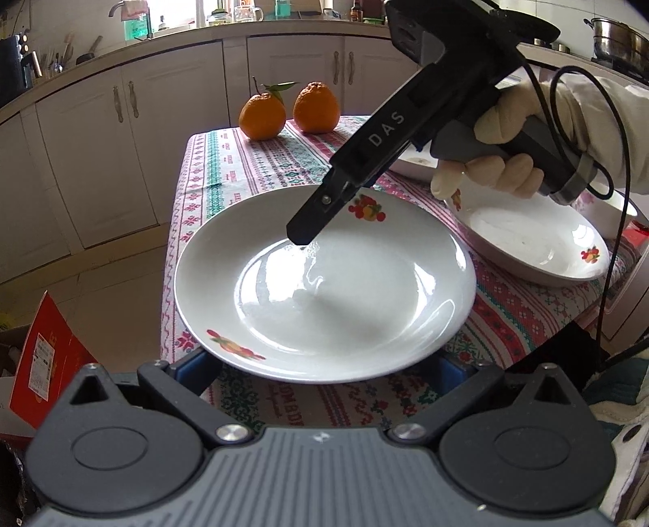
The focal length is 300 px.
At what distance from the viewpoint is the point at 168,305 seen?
7.48 inches

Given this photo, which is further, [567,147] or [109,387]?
[567,147]

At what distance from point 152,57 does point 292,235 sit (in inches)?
41.51

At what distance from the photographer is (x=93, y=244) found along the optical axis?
102.3cm

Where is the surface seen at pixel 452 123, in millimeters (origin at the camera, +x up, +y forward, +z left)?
(90, 154, -79)

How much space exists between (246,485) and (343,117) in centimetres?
68.2

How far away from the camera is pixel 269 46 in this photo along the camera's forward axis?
2.811ft

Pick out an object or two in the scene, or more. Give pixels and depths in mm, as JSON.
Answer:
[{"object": "white plate", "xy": [324, 304], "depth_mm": 183}, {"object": "patterned tablecloth", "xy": [251, 170], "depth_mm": 363}]

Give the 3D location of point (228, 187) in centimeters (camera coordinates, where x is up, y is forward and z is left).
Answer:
(9.7, 32.2, 10.5)

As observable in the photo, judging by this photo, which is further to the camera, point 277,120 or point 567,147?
point 277,120

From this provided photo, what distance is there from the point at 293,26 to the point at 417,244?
1.07m

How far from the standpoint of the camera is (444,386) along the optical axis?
0.11 meters

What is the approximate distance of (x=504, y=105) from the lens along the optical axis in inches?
5.31

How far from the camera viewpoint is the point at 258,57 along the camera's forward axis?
2.865 feet

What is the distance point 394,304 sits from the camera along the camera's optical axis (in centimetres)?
17.8

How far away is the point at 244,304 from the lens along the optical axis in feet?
0.59

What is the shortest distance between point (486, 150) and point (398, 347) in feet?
0.43

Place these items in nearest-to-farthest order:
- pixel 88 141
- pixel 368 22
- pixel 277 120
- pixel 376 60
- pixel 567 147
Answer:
pixel 567 147
pixel 277 120
pixel 88 141
pixel 376 60
pixel 368 22
